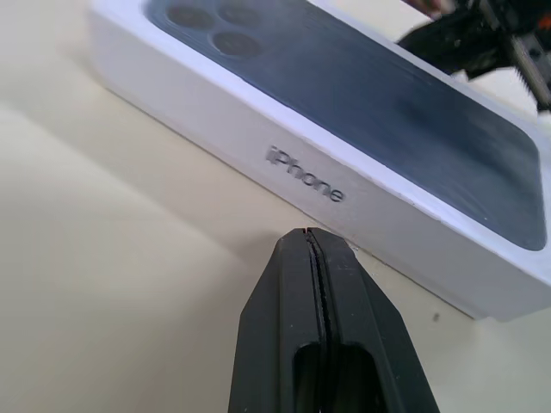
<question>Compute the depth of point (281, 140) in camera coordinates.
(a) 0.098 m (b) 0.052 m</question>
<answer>a</answer>
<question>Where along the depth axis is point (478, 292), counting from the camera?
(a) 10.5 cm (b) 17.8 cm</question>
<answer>a</answer>
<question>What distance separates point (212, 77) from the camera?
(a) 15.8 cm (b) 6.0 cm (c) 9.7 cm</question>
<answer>c</answer>
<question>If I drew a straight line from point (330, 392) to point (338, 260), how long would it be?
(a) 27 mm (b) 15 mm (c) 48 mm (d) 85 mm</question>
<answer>a</answer>
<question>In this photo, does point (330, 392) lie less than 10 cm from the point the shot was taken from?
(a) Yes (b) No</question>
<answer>a</answer>
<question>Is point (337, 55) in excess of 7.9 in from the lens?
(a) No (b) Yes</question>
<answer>a</answer>
